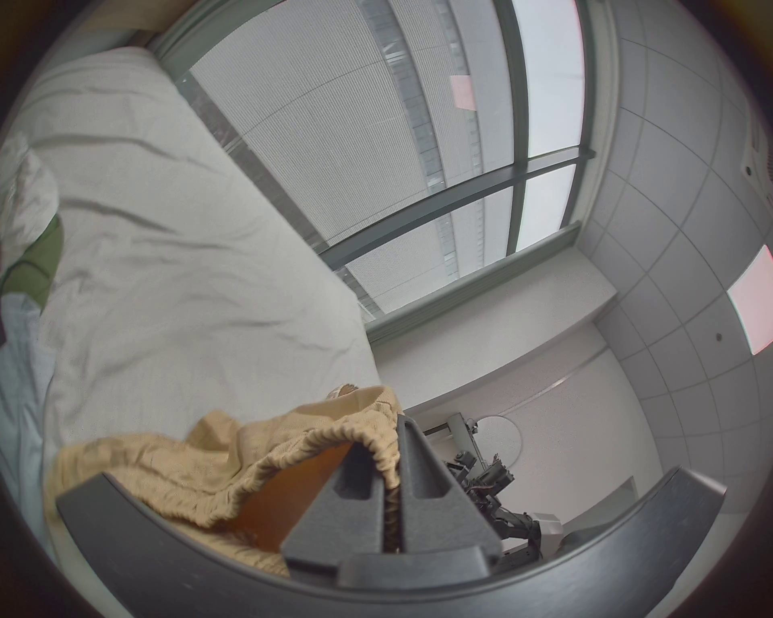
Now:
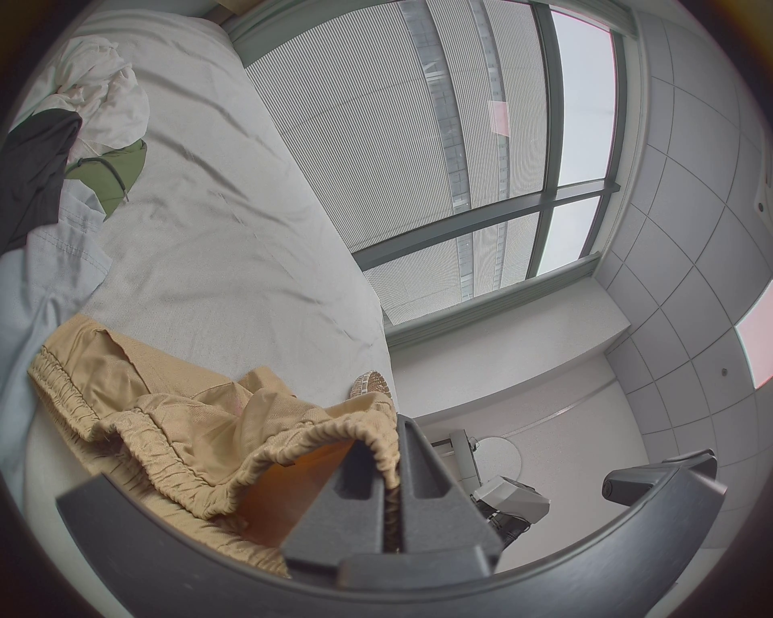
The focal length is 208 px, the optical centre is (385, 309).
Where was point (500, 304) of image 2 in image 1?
[483, 284]
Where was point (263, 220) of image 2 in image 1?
[199, 251]
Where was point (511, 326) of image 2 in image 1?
[497, 304]
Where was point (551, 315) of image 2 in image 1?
[536, 289]
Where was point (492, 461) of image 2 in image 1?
[492, 440]
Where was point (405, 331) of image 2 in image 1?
[392, 321]
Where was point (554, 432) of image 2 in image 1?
[552, 404]
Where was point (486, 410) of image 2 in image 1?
[481, 389]
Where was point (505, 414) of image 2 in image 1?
[500, 391]
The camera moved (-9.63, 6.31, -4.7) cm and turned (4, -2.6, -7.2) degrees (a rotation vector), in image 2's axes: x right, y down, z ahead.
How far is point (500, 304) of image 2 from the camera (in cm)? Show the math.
In image 1: (483, 284)
Lens distortion: too large to triangulate
Depth: about 198.4 cm
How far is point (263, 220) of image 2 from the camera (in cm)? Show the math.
In image 1: (199, 251)
Lens distortion: too large to triangulate
Depth: about 46.3 cm
